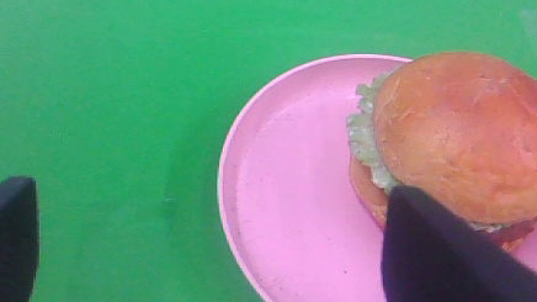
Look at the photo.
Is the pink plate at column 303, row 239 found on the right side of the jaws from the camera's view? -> Yes
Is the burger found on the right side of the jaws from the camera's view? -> Yes
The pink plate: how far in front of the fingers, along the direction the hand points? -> Approx. 19.9 cm
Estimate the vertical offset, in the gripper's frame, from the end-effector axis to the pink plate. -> Down by 15.3 cm
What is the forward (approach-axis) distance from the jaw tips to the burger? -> Approx. 16.8 cm
